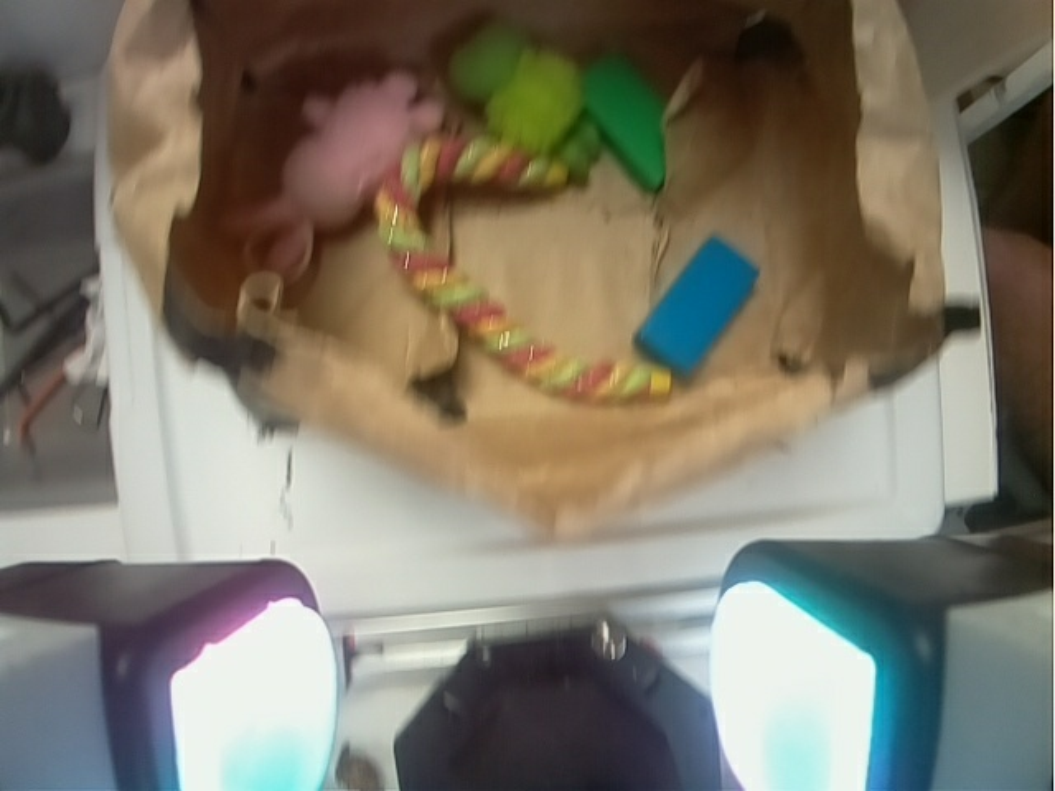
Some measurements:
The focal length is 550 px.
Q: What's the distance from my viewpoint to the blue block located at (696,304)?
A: 10.0 inches
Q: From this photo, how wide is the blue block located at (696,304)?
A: 1.3 inches
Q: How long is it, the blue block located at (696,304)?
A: 2.6 inches
